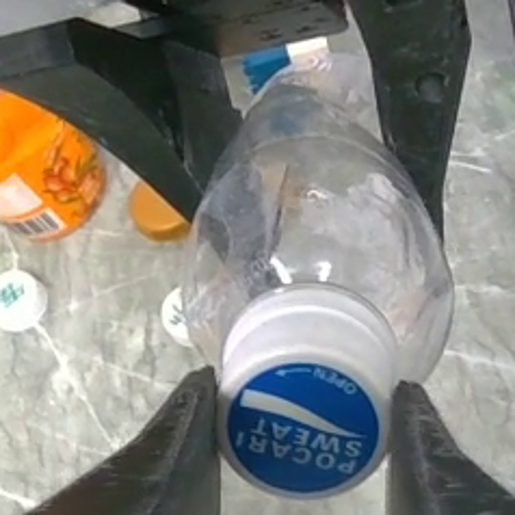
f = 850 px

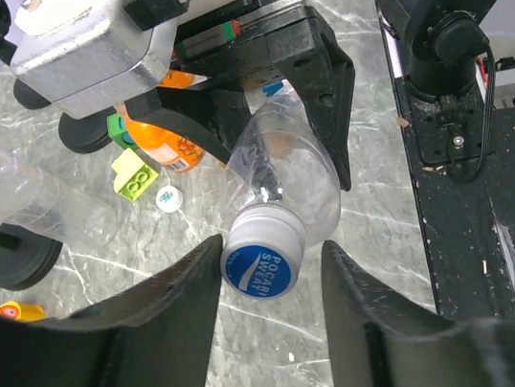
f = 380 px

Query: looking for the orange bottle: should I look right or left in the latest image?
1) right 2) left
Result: 2
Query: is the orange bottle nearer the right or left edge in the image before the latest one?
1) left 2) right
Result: 1
